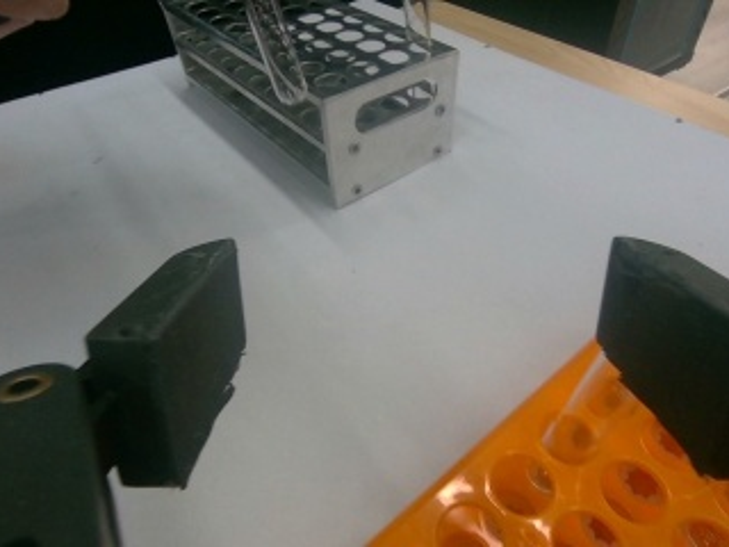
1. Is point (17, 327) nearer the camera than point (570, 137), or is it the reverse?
point (17, 327)
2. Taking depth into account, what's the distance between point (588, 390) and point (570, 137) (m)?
around 0.253 metres
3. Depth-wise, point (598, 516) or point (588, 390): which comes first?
point (598, 516)
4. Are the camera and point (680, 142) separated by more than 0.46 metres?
no
